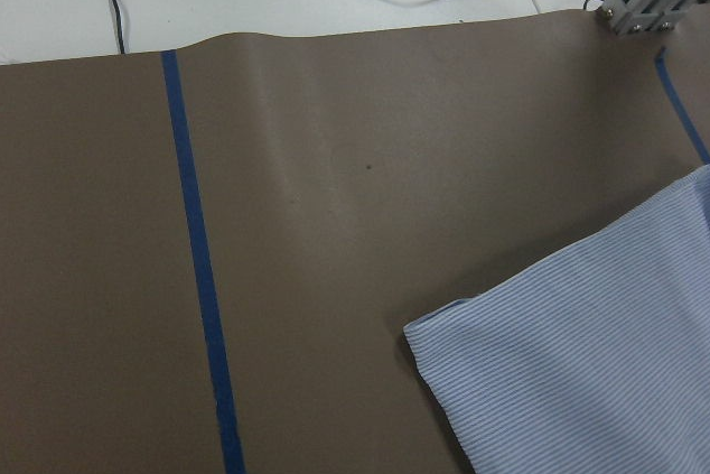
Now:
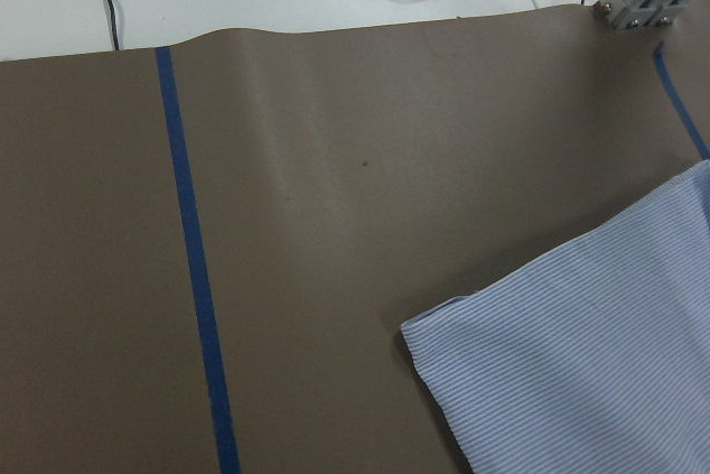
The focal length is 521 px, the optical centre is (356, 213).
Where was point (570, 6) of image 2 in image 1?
[572, 11]
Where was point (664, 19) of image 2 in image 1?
[666, 24]
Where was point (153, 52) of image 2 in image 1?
[160, 55]
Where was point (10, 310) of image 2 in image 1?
[18, 311]
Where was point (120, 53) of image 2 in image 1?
[126, 56]
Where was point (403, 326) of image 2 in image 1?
[406, 328]
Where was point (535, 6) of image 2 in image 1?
[538, 10]
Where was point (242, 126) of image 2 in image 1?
[247, 129]
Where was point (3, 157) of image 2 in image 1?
[11, 159]
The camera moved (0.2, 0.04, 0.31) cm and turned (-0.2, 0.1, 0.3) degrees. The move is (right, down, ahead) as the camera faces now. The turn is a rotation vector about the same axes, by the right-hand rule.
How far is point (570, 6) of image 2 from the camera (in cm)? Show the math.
Same point in image 1: (572, 11)
Lens distortion: small
With the camera's turn undone = (572, 11) rotated by (0.2, -0.1, -0.3) degrees = (570, 8)
Parallax in y = 8 − 6 = 2 px, too small to triangulate
Estimated depth ≈ 45.1 cm
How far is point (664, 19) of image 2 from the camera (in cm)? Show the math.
Same point in image 1: (666, 24)
Lens distortion: small
With the camera's turn undone = (666, 24) rotated by (0.2, -0.1, -0.3) degrees = (664, 21)
Parallax in y = 21 − 19 = 2 px, too small to triangulate
Estimated depth ≈ 44.9 cm
